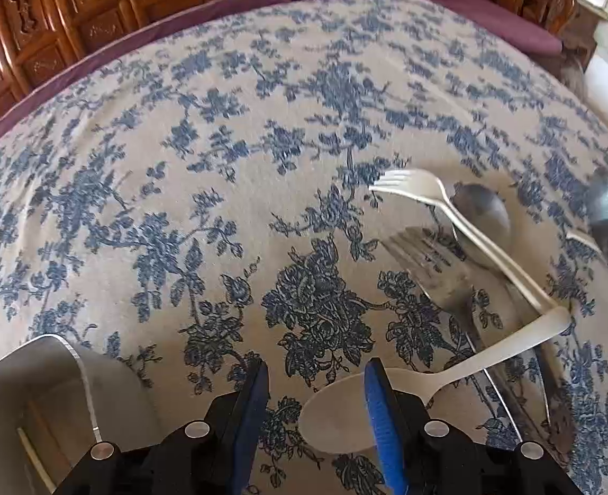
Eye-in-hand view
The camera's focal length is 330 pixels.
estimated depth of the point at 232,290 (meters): 0.168
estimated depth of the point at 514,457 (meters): 0.057
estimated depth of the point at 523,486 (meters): 0.046
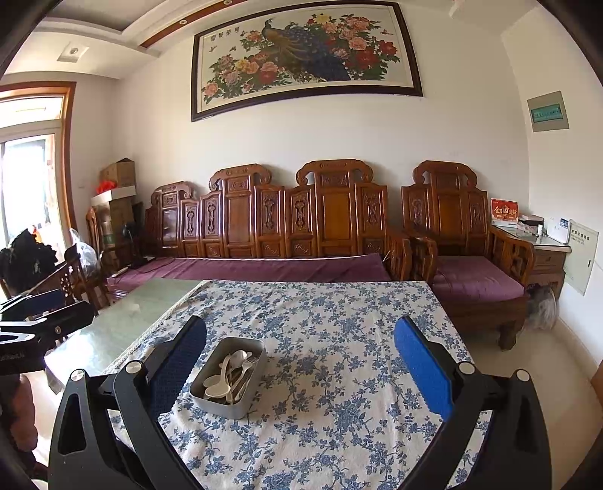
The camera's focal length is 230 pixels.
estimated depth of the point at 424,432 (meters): 0.290
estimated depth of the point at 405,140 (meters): 1.357
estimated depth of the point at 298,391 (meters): 0.443
